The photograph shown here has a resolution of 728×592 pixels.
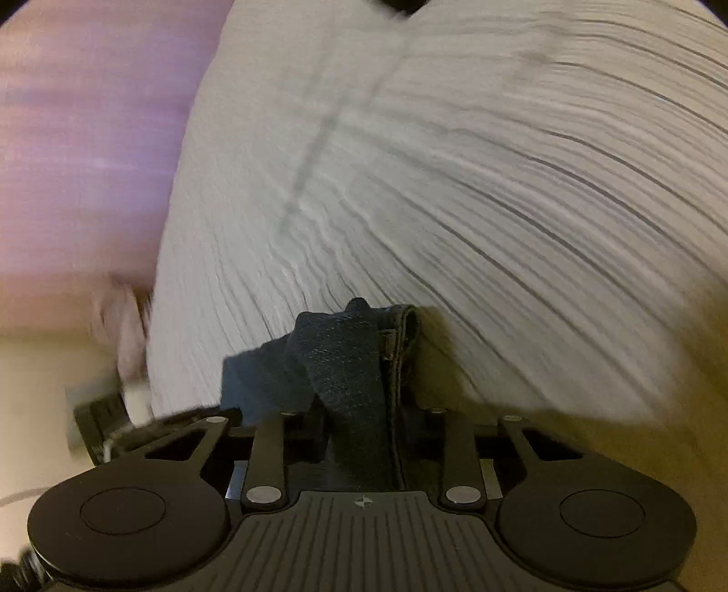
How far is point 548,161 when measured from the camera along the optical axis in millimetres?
108

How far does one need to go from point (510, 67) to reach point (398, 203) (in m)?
0.10

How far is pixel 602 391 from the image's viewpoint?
0.304 ft

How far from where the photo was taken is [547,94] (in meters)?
0.10

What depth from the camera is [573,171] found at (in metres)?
0.10

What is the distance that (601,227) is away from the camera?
0.09 m

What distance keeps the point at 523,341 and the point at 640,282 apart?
5.3 cm

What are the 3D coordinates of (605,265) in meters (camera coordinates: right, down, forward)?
(0.087, -0.017, 0.092)

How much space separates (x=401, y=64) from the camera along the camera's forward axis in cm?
17.1

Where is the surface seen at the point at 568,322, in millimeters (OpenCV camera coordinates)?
(77, 3, 105)

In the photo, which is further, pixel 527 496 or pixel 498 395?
pixel 498 395

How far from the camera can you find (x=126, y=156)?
1215 millimetres

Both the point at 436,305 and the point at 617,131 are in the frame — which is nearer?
the point at 617,131

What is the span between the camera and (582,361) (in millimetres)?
100

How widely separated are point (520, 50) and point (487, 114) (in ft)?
0.13

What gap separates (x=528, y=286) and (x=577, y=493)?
86 millimetres

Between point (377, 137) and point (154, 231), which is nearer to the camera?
point (377, 137)

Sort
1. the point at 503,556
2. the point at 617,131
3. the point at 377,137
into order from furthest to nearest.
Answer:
the point at 377,137, the point at 617,131, the point at 503,556

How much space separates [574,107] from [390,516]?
149 mm

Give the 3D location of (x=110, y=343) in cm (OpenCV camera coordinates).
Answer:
(-138.3, 16.0, 151.5)

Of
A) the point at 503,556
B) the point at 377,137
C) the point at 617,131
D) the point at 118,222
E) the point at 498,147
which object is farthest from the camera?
the point at 118,222

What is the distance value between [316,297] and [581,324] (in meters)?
0.17

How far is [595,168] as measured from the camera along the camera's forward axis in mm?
91
